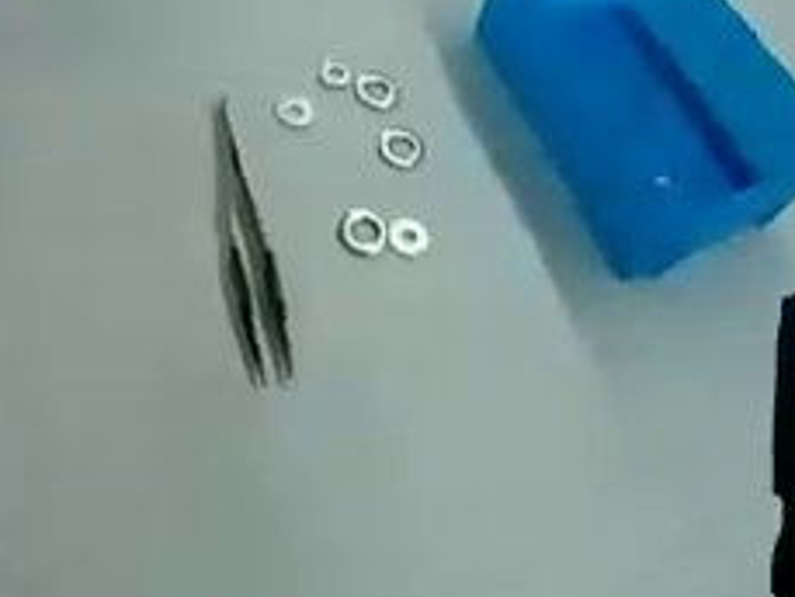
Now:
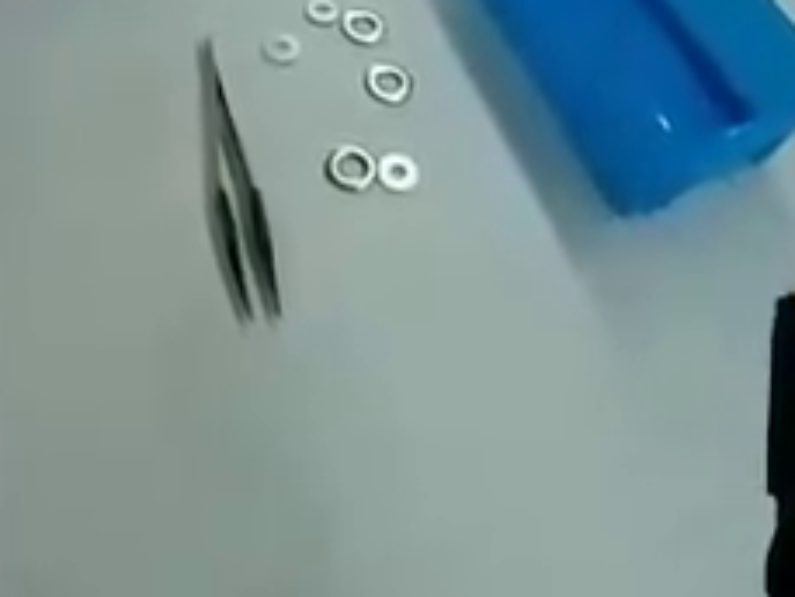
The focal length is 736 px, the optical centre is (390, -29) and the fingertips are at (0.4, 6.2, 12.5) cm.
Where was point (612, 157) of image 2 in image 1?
[618, 222]
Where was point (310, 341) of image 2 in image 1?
[320, 399]
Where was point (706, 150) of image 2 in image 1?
[711, 215]
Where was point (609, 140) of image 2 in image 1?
[615, 204]
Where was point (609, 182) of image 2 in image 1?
[614, 246]
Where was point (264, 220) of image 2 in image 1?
[277, 282]
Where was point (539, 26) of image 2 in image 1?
[549, 90]
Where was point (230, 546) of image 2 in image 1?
[235, 596]
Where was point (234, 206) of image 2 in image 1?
[247, 267]
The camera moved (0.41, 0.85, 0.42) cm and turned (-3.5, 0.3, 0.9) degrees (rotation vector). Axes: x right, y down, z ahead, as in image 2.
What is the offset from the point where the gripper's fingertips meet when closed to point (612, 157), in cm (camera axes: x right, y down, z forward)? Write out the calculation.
Match in image 1: (618, 222)
Lens distortion: too large to triangulate
Depth by eye ≈ 28.3 cm
Right of the camera ≈ 9.0 cm
Down from the camera ≈ 7.6 cm
From the fingertips = (right, down, depth) - fingertips = (9.0, 7.6, 28.3) - (0.4, 6.2, 12.5) = (8.6, 1.4, 15.8) cm
Would the fingertips close on that exact spot? no
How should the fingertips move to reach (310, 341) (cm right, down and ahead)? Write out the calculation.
Match in image 1: (320, 399)
Lens distortion: noticeable, but triangulation still works here
Corrected for the turn = (320, 399) rotated by (3.5, -0.3, -0.9) degrees = (325, 342)
Parallax in x = 325 - 310 = 15 px
Pixels from centre = 325 - 390 = -65 px
Depth = (focal length · move right - pixels from centre · move ahead) / parallax = (736 · 0.41 - (-65) · 0.42) / 15 = (301.76 - (-27.3)) / 15 = 329.06 / 15 = 21.9 cm
Right of the camera ≈ -2.6 cm
Down from the camera ≈ 12.2 cm
From the fingertips = (right, down, depth) - fingertips = (-2.6, 12.2, 21.9) - (0.4, 6.2, 12.5) = (-3.0, 6.0, 9.4) cm
Would the fingertips close on that exact spot? no
